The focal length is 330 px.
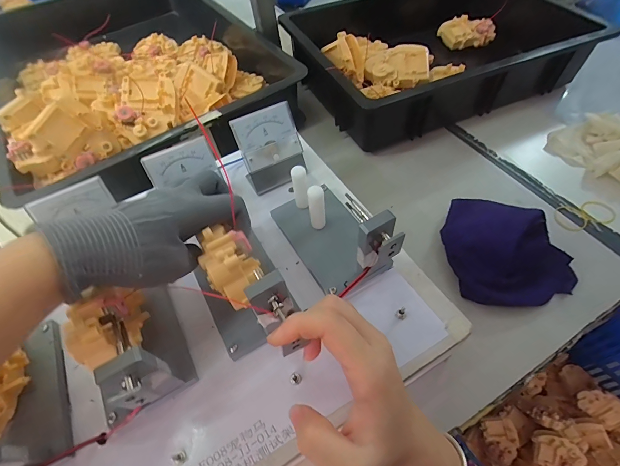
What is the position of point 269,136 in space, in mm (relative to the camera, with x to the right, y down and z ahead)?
(-43, -103, 353)

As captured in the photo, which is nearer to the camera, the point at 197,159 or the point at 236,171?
the point at 197,159

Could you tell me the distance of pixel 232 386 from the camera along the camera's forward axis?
0.266 meters

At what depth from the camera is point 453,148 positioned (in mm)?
490

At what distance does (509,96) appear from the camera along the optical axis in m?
0.556

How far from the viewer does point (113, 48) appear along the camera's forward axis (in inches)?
26.52

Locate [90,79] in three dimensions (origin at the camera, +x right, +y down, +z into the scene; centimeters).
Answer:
(-32.6, -22.8, 49.4)

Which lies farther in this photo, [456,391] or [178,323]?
[456,391]

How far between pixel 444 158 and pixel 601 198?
0.205 meters

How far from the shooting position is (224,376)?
10.65 inches

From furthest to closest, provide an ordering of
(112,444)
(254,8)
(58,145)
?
(254,8)
(58,145)
(112,444)

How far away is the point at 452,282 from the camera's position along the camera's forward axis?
36.9cm

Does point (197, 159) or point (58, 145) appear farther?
point (58, 145)

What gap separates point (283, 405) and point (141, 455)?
108mm

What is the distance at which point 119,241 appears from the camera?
20.7 centimetres

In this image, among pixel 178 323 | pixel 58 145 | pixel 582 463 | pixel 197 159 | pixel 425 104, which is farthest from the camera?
pixel 582 463

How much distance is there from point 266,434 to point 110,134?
0.389 m

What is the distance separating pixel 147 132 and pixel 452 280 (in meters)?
0.410

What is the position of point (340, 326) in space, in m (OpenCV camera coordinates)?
(0.018, 0.055, 0.194)

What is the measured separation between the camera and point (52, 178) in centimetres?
41.6

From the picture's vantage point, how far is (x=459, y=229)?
0.380 m

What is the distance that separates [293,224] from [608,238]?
36.8cm

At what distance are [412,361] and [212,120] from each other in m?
0.365
